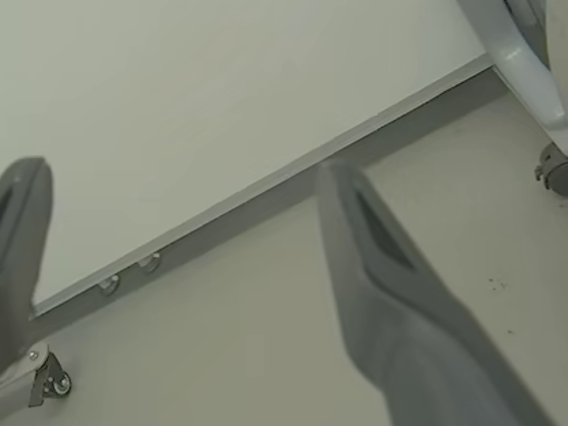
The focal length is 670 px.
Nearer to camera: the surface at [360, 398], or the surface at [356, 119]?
The surface at [360, 398].

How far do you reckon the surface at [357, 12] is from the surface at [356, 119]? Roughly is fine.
~0.14 meters.

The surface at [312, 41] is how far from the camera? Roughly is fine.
~0.79 meters.

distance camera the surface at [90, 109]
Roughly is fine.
~0.81 meters.

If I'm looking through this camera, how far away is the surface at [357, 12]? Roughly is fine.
~0.77 meters.

